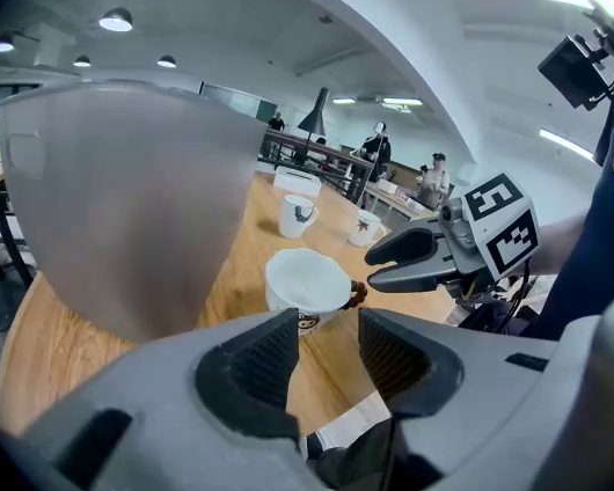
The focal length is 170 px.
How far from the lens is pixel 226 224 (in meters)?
0.257

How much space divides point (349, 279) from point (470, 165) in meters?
4.870

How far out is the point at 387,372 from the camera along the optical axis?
0.070 m

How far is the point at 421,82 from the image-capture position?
1186 mm

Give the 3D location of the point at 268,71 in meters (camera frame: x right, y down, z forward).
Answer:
(-1.398, -5.334, 3.865)

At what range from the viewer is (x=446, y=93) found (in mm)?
1300

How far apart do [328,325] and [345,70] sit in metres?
5.501

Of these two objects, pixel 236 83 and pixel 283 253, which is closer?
pixel 283 253

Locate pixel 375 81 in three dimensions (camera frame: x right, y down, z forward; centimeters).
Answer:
(167.6, -420.2, 310.3)

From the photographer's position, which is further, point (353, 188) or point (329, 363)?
point (353, 188)

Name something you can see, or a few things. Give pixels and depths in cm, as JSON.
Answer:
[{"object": "white scalloped cup", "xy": [304, 281], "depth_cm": 25.1}]

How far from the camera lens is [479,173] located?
2.627 meters

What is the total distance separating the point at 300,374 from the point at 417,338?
0.627 feet

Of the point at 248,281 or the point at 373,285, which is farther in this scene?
the point at 248,281

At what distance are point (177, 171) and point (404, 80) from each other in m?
4.834

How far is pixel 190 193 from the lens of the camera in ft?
0.386

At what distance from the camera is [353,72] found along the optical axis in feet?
10.098

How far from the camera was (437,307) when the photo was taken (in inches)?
13.92
